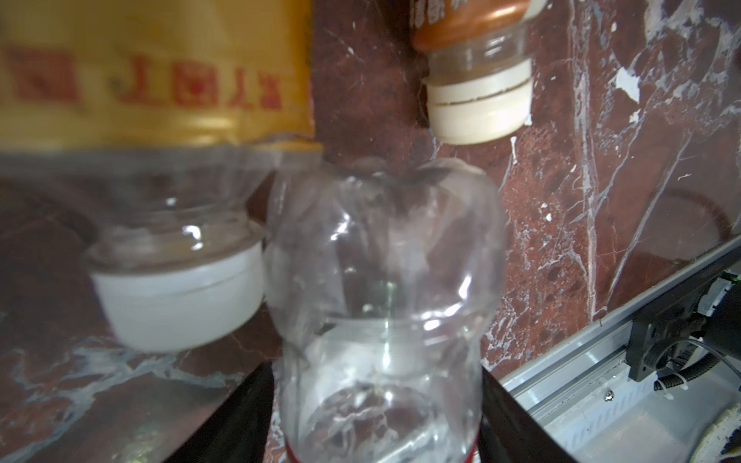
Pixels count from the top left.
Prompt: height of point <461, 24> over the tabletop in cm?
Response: 3.1 centimeters

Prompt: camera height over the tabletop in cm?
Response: 9.5 centimeters

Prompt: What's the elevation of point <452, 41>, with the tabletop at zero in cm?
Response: 2.8 centimeters

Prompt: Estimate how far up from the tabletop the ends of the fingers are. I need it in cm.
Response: 2.4 centimeters

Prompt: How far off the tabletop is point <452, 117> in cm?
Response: 2.4 centimeters

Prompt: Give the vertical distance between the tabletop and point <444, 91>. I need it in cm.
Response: 2.2 centimeters

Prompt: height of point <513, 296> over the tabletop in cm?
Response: 0.0 centimeters

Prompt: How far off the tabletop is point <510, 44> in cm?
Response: 3.4 centimeters

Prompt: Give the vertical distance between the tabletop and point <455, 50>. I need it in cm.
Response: 2.7 centimeters

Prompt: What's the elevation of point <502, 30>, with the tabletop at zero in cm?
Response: 3.5 centimeters

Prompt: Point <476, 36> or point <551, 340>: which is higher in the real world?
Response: Point <476, 36>

